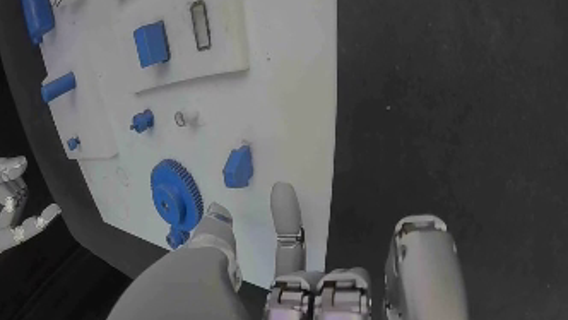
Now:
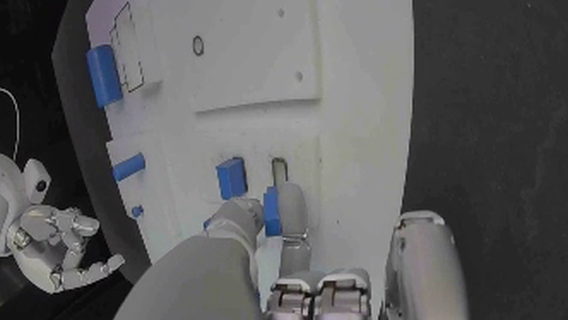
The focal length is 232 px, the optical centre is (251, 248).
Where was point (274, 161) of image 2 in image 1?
[193, 7]
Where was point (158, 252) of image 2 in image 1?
[102, 192]
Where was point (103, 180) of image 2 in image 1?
[44, 131]
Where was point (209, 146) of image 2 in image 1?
[131, 25]
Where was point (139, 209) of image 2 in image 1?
[75, 141]
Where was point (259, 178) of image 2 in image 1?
[179, 32]
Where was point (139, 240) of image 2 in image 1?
[83, 185]
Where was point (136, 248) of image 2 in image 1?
[80, 198]
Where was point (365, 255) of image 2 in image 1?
[305, 89]
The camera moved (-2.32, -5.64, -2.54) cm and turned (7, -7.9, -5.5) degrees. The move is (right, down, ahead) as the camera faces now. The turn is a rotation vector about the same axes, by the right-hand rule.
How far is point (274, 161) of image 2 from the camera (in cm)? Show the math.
In image 1: (193, 7)
Lens distortion: too large to triangulate
Depth by eye ≈ 14.7 cm
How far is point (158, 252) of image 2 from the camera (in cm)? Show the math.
In image 1: (102, 192)
Lens distortion: too large to triangulate
Depth by eye ≈ 36.0 cm
